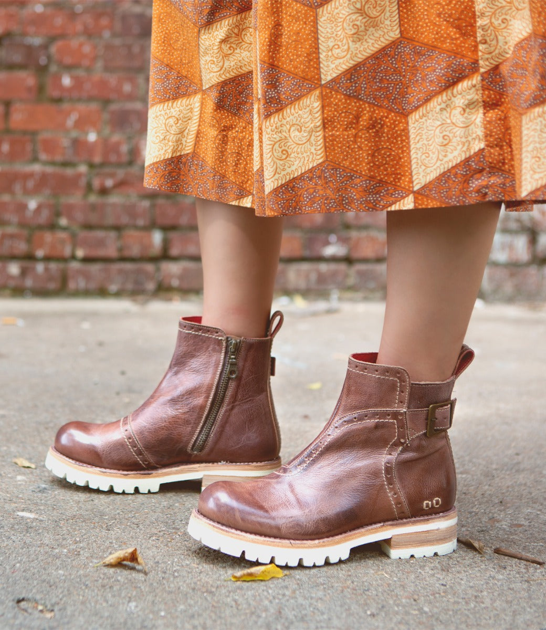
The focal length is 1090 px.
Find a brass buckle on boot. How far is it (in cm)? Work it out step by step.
Pixel: (434, 419)
Edge pixels: (427, 437), (453, 399)
Apparent span = √((453 - 427)² + (437 - 399)²) = 46 px
True span ≈ 4.9 cm
Depth = focal length × true span / apparent span = 1090 × 4.9 / 46 = 116.1 cm
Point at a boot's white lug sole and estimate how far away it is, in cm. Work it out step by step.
Pixel: (335, 545)
Edge pixels: (189, 534), (456, 538)
Apparent span = √((456 - 189)² + (538 - 534)²) = 267 px
True span ≈ 28.1 cm
Depth = focal length × true span / apparent span = 1090 × 28.1 / 267 = 114.7 cm
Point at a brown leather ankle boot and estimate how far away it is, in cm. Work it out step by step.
Pixel: (349, 479)
Edge pixels: (221, 550), (473, 356)
Apparent span = √((473 - 221)² + (550 - 356)²) = 318 px
True span ≈ 33.9 cm
Depth = focal length × true span / apparent span = 1090 × 33.9 / 318 = 116.2 cm
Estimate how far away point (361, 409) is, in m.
1.170
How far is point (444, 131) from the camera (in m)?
1.063
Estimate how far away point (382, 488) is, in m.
1.167
